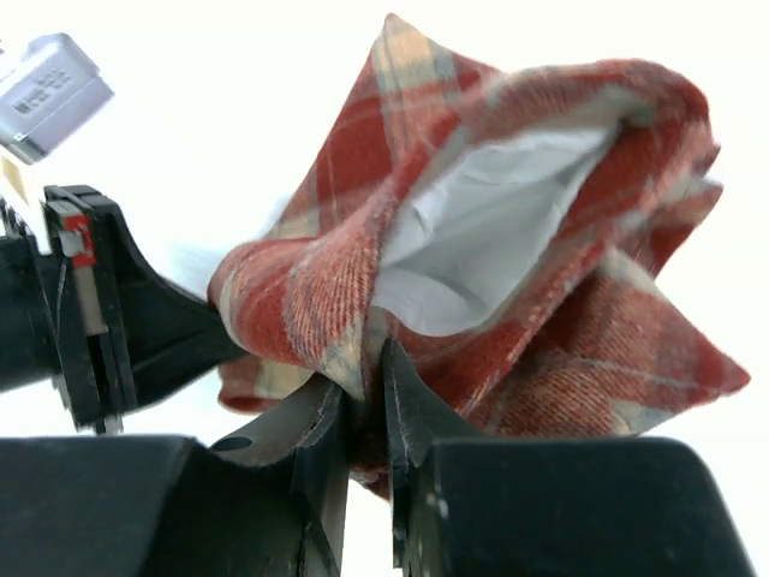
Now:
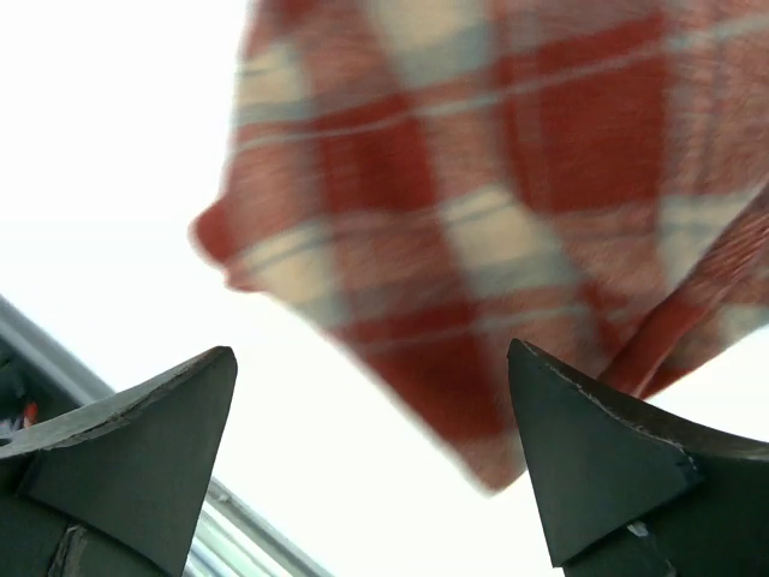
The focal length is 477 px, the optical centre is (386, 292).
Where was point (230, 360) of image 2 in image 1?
on the gripper
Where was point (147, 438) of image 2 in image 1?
on the gripper
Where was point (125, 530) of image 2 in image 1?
on the gripper
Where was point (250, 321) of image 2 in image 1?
hidden
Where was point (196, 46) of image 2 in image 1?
[186, 213]
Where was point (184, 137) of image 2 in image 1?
hidden
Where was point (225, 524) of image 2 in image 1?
out of view
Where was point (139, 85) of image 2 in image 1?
hidden
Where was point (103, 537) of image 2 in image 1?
on the gripper
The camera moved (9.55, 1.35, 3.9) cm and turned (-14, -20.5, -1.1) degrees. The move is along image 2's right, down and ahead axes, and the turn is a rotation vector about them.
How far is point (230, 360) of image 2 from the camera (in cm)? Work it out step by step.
Match in image 1: it moves with the camera, so can't triangulate
Depth by eye ≈ 14.7 cm
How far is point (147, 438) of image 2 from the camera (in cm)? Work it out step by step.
Match in image 1: it moves with the camera, so can't triangulate
Depth by eye ≈ 9.4 cm
